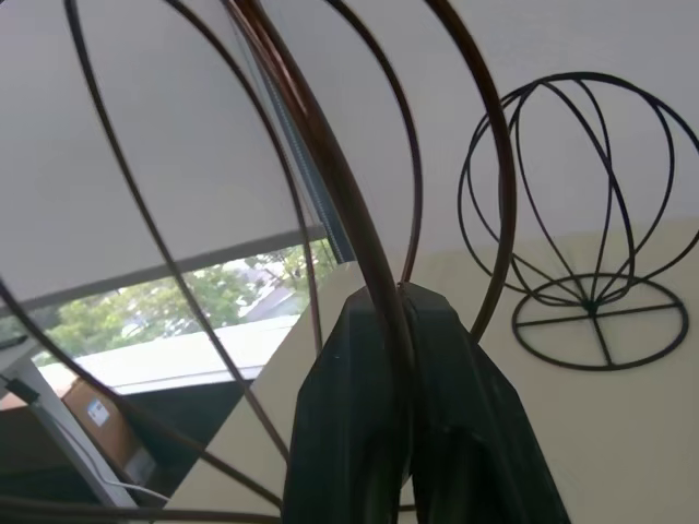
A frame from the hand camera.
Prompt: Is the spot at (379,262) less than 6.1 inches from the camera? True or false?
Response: True.

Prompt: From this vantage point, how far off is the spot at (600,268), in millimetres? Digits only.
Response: 399

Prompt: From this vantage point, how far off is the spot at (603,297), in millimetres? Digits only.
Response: 360

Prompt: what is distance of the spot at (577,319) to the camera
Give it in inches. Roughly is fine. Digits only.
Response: 14

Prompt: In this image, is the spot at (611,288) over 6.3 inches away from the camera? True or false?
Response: True.

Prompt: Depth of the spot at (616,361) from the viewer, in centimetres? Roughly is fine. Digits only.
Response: 30

